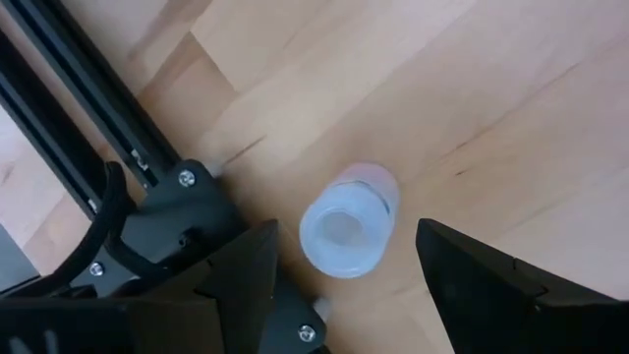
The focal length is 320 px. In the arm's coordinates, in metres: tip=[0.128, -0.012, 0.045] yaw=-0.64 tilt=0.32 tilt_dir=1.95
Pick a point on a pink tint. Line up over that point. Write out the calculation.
Pink tint: pixel (350, 228)
Going straight down, the gripper lands at: (348, 231)
Gap right in the image ~ 0.001 m
Gap up in the image ~ 0.001 m
Image right, in the arm's axes = (cos(yaw), sin(yaw)) = (cos(-0.64), sin(-0.64)) = (0.802, -0.597)
Image up, in the arm's axes = (-sin(yaw), cos(yaw)) = (0.597, 0.802)
Move = gap right * image right + gap up * image up = 0.001 * (0.802, -0.597) + 0.001 * (0.597, 0.802) = (0.001, 0.000) m
Goal = tip + move = (0.128, -0.012) + (0.001, 0.000) = (0.129, -0.012) m
Distance to move = sqrt(0.001**2 + 0.000**2) = 0.001 m
Already lined up (within 0.02 m)? 0.001 < 0.02, so yes
